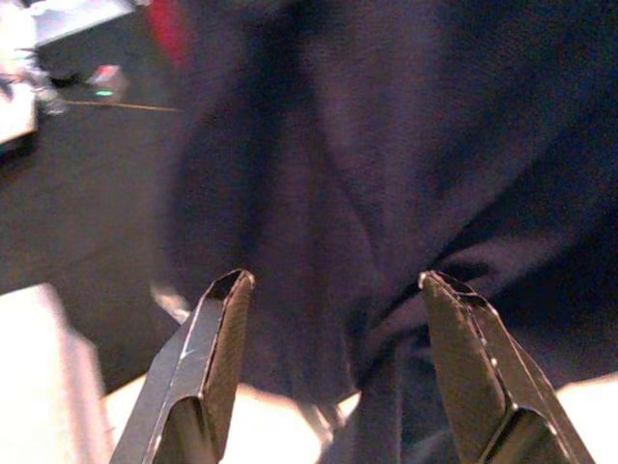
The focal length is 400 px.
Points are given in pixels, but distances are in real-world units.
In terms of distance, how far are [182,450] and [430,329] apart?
6.5cm

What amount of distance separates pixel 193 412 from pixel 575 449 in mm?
79

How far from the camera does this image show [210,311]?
3.20 inches

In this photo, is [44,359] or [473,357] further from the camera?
[44,359]

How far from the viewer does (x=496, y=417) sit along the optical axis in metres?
0.069

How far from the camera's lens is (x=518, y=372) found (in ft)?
0.228

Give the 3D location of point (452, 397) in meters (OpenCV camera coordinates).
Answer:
(0.031, 0.037, 0.086)

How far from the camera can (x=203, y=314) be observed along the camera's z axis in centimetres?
8.1

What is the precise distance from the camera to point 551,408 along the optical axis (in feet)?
0.209

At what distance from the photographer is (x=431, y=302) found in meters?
0.101

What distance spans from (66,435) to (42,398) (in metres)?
0.076

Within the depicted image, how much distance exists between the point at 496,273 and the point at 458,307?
32 millimetres

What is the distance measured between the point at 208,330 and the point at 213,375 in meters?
0.010

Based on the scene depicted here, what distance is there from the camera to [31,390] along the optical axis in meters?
0.600

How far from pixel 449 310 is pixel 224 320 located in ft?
0.164

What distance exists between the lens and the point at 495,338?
7.6 centimetres

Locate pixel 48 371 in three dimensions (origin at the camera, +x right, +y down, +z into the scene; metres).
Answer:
(-0.417, 0.222, 0.622)

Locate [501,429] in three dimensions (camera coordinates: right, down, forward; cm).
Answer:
(3.3, 3.4, 6.8)

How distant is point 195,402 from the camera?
0.064 meters

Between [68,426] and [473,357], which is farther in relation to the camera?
[68,426]
